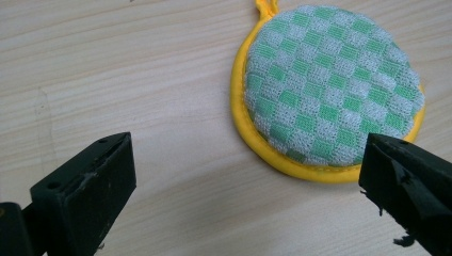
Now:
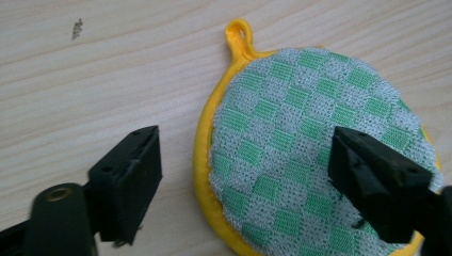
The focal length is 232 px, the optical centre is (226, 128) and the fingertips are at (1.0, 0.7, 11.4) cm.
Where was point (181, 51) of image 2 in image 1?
[218, 13]
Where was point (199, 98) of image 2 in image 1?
[233, 48]
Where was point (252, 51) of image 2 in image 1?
[276, 10]
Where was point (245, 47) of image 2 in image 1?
[271, 8]
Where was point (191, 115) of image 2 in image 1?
[226, 60]
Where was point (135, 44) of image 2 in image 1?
[181, 6]
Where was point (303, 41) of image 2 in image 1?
[318, 1]
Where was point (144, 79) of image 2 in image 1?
[188, 33]
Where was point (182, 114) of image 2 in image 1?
[220, 59]
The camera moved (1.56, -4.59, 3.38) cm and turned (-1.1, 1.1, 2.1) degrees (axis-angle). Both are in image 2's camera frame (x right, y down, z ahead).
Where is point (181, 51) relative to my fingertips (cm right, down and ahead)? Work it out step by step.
Match in image 1: (218, 13)
Lens distortion: small
Corrected for the turn = (218, 13) rotated by (1.1, -1.1, -2.1) degrees = (209, 8)
Disparity in y = 8 - 51 = -43 px
Pixels from centre = 8 - 128 = -120 px
Depth = (focal length * move down - pixels from centre * move ahead) / disparity = (232 * (-4.59) - (-120) * 3.38) / (-43) = (-1064.88 - (-405.6)) / (-43) = -659.28 / (-43) = 15.3 cm
Right of the camera = (x - centre x) * depth / focal length = (181 - 226) * 15.3 / 232 = -3.0 cm
Down from the camera = (y - centre y) * depth / focal length = (51 - 128) * 15.3 / 232 = -5.1 cm
From the fingertips = (right, down, depth) - fingertips = (-3.0, -5.1, 15.3) - (1.0, 0.7, 11.4) = (-4.0, -5.8, 3.9) cm
Is that point where the fingertips would close? no
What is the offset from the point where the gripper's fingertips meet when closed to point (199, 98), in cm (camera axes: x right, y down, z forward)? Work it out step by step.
Match in image 1: (233, 48)
Lens distortion: small
Corrected for the turn = (233, 48) rotated by (1.1, -1.1, -2.1) degrees = (226, 43)
Disparity in y = 43 - 98 = -55 px
Pixels from centre = 43 - 128 = -85 px
Depth = (focal length * move down - pixels from centre * move ahead) / disparity = (232 * (-4.59) - (-85) * 3.38) / (-55) = (-1064.88 - (-287.3)) / (-55) = -777.58 / (-55) = 14.1 cm
Right of the camera = (x - centre x) * depth / focal length = (199 - 226) * 14.1 / 232 = -1.6 cm
Down from the camera = (y - centre y) * depth / focal length = (98 - 128) * 14.1 / 232 = -1.8 cm
From the fingertips = (right, down, depth) - fingertips = (-1.6, -1.8, 14.1) - (1.0, 0.7, 11.4) = (-2.6, -2.5, 2.7) cm
Is that point where the fingertips would close? no
